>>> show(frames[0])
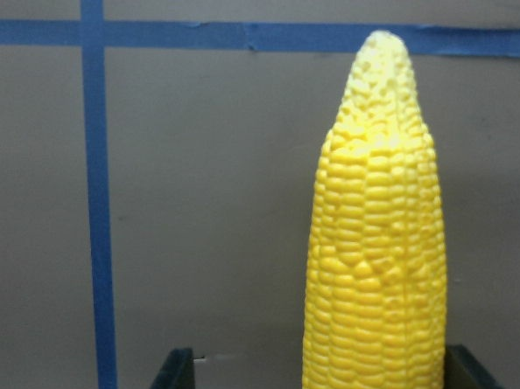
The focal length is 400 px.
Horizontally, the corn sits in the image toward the right.
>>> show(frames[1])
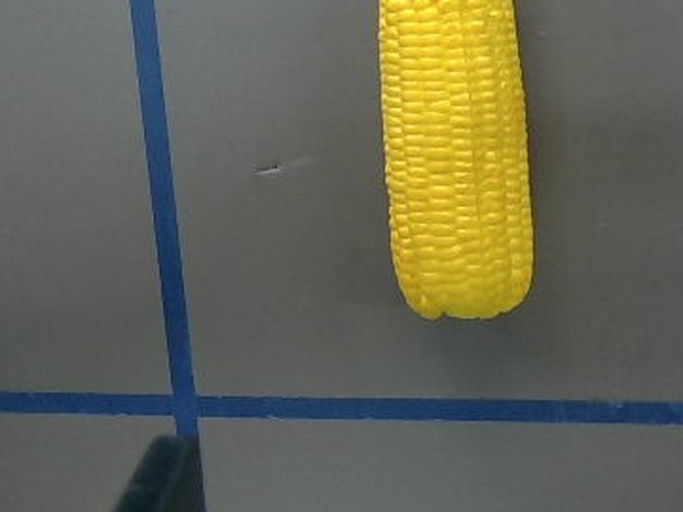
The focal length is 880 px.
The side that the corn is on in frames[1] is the right.
